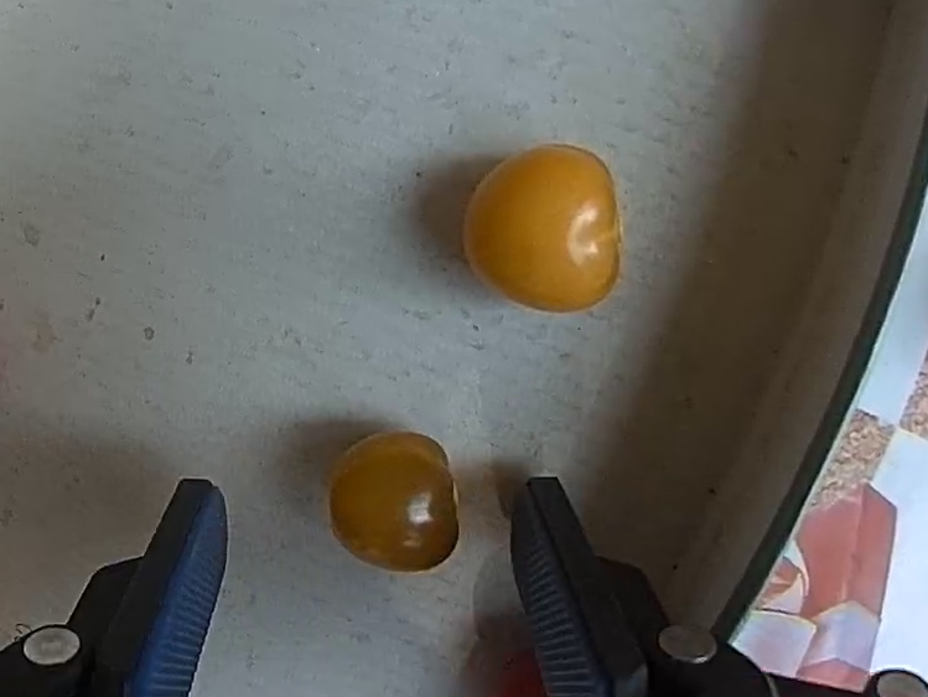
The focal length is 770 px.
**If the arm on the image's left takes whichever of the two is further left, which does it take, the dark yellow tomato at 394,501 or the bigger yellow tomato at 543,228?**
the dark yellow tomato

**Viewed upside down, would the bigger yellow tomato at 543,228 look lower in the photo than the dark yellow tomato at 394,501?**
yes

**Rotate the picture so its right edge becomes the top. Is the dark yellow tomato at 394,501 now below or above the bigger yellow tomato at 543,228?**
below

